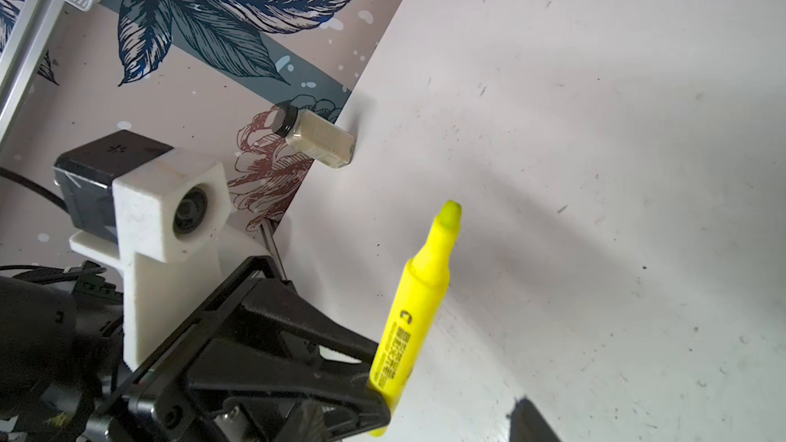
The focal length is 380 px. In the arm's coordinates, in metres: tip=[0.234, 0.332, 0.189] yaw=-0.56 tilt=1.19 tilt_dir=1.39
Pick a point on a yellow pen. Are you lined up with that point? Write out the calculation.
Yellow pen: pixel (415, 314)
Where the gripper would land, going straight down: (637, 439)
Gap right in the picture ≈ -0.010 m
Gap up in the picture ≈ 0.029 m
Picture right, in the arm's axes = (cos(yaw), sin(yaw)) = (cos(-0.56), sin(-0.56)) = (0.847, -0.531)
Picture up, in the arm's axes = (-sin(yaw), cos(yaw)) = (0.531, 0.847)
Move = gap right × picture right + gap up × picture up = -0.010 × (0.847, -0.531) + 0.029 × (0.531, 0.847) = (0.007, 0.030) m
Target = tip + move = (0.234, 0.332) + (0.007, 0.030) = (0.241, 0.362) m
Distance to move = √(0.007² + 0.030²) = 0.031 m
Lined up (within 0.02 m)? 0.031 ≥ 0.02, so no
